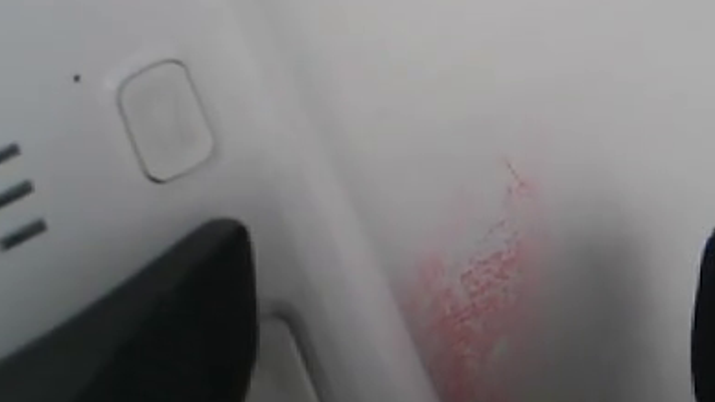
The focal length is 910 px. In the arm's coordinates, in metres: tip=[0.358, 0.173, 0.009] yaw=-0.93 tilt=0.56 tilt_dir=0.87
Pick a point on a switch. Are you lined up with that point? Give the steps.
Switch: pixel (279, 384)
Where the gripper would land: (496, 327)
Error right in the picture ≈ -0.028 m
Error up in the picture ≈ -0.005 m
Picture right, in the arm's axes = (cos(yaw), sin(yaw)) = (cos(-0.93), sin(-0.93)) = (0.598, -0.802)
Picture up, in the arm's axes = (-sin(yaw), cos(yaw)) = (0.802, 0.598)
Move = error right × picture right + error up × picture up = -0.028 × (0.598, -0.802) + (-0.005) × (0.802, 0.598) = (-0.021, 0.019) m
Target = tip + move = (0.358, 0.173) + (-0.021, 0.019) = (0.337, 0.192) m
Distance to move = √((-0.021)² + 0.019²) = 0.028 m
Lined up (within 0.02 m)? 0.028 ≥ 0.02, so no
